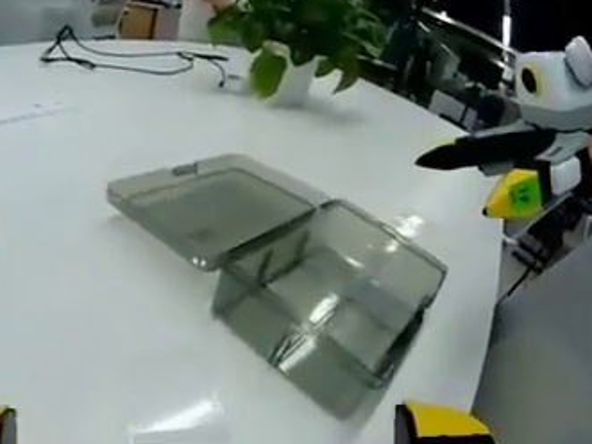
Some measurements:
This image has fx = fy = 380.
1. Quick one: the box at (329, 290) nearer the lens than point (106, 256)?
No
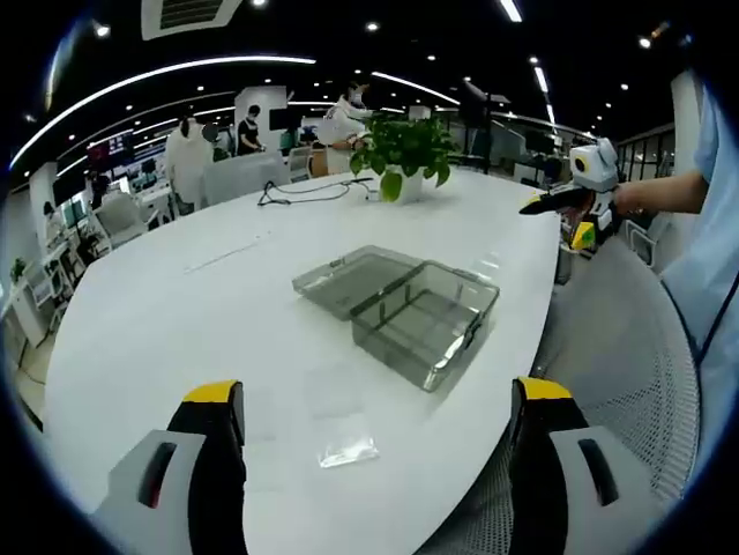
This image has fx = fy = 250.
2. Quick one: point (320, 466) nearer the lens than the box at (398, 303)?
Yes
